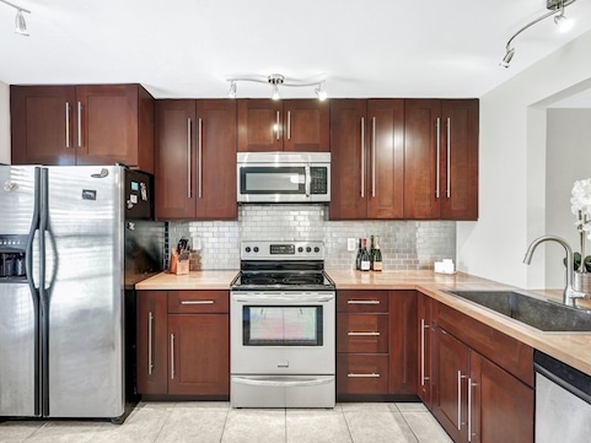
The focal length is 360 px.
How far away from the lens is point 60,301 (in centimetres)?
235

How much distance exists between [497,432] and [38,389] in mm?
2781

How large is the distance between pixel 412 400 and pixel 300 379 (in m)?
0.88

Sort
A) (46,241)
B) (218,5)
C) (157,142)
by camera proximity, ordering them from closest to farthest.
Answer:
(218,5) → (46,241) → (157,142)

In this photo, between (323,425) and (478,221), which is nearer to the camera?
(323,425)

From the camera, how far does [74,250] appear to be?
2346mm

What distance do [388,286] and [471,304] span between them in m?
0.71

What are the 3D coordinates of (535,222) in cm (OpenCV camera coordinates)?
(160, 1, 248)

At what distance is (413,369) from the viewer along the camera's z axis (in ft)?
8.96

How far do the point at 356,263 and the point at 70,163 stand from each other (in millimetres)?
2527

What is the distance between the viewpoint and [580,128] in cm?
300

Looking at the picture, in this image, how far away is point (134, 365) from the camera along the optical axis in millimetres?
2609

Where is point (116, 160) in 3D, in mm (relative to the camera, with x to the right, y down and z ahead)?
(-1373, -468, 2667)

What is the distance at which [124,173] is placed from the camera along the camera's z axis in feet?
8.01

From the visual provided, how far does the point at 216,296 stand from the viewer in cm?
269

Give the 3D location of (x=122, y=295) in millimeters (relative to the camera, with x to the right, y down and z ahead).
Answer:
(-1197, 509, 2403)

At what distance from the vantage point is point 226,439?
7.38ft

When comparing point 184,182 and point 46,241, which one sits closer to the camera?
point 46,241

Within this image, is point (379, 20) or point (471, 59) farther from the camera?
point (471, 59)

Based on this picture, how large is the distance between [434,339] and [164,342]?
1.95 metres

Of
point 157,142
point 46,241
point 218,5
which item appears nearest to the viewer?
point 218,5

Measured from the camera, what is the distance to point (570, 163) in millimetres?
2984

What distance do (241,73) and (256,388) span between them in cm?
227
